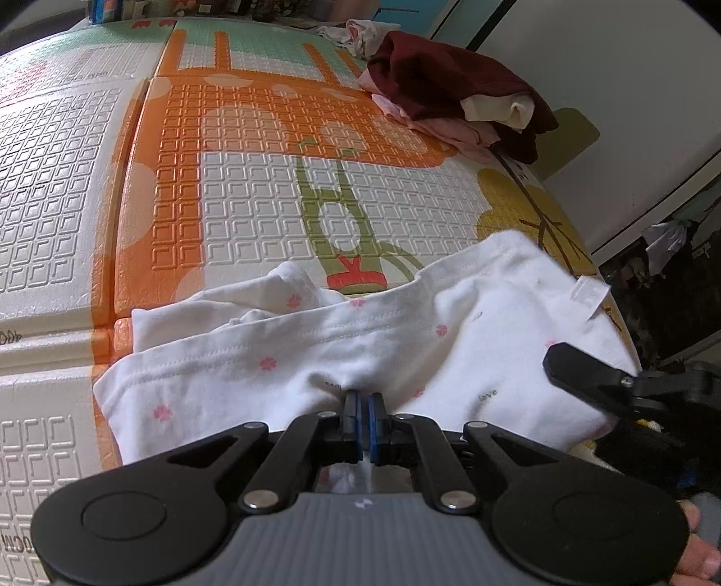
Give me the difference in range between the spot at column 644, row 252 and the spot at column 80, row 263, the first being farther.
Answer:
160.3 centimetres
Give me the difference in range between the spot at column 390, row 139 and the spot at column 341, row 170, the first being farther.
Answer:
6.1 centimetres
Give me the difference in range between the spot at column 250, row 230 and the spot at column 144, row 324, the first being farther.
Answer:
6.6 centimetres
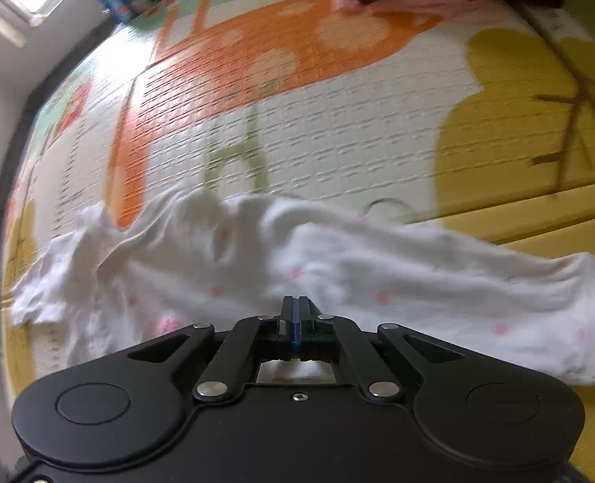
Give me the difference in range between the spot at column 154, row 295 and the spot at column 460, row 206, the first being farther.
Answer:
2.9 centimetres
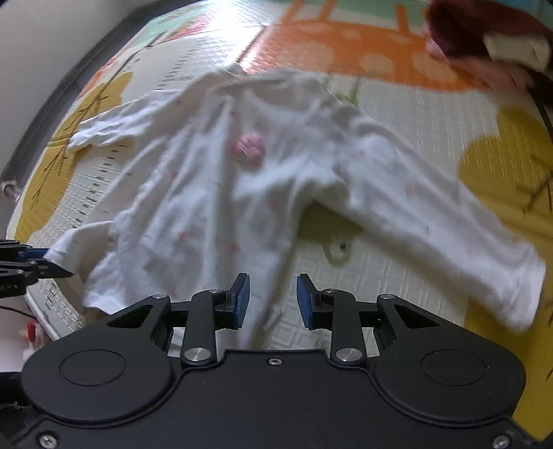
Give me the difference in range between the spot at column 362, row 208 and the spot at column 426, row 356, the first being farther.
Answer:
13.9 centimetres
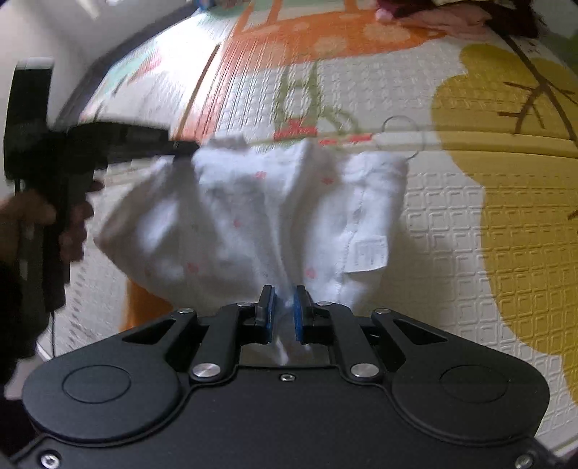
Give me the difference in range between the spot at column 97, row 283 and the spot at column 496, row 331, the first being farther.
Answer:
12.2 centimetres
